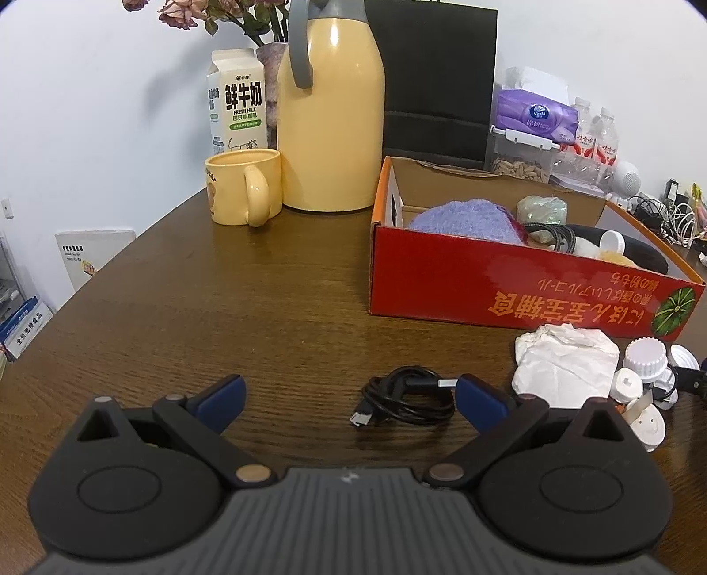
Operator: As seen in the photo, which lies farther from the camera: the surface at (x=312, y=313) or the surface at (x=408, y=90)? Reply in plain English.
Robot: Comparing how far the surface at (x=312, y=313) and the surface at (x=408, y=90) are from the camera, the farther is the surface at (x=408, y=90).
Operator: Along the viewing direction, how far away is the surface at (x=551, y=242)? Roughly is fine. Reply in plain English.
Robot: The estimated depth of the surface at (x=551, y=242) from the camera is 301 millimetres.
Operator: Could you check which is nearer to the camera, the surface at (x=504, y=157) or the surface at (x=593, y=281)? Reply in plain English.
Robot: Looking at the surface at (x=504, y=157) and the surface at (x=593, y=281), what sits nearer the lens is the surface at (x=593, y=281).
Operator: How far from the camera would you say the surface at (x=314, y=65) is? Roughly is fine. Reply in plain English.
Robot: The depth of the surface at (x=314, y=65) is 303 millimetres.
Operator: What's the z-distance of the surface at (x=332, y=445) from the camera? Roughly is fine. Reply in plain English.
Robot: From the lens, the surface at (x=332, y=445) is about 158 millimetres away.
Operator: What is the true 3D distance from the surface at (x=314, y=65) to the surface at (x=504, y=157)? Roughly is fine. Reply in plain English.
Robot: Going straight from the surface at (x=314, y=65) to the surface at (x=504, y=157) covers 332 millimetres.
